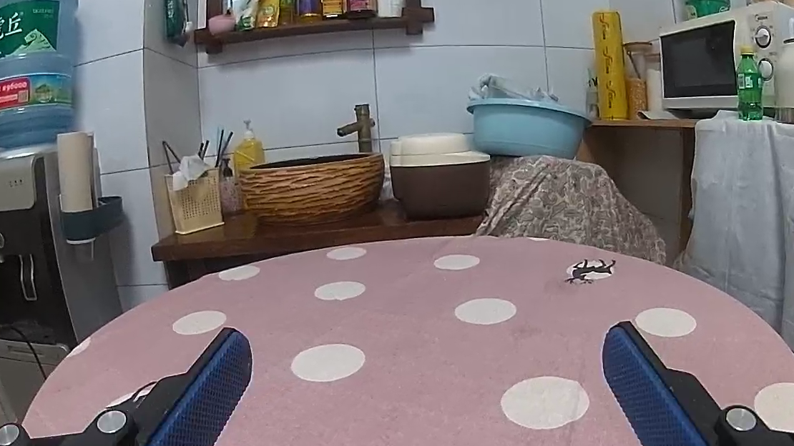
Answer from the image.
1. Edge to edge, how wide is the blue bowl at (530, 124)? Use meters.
Something like 0.139 meters.
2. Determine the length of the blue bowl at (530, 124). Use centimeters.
close to 29.5 centimeters
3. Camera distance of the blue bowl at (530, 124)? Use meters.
1.067 meters.
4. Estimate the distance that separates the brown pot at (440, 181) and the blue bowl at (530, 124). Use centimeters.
That's roughly 30.0 centimeters.
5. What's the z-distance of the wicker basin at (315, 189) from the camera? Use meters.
Roughly 0.962 meters.
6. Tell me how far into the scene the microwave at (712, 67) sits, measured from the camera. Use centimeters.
About 89.2 centimeters.
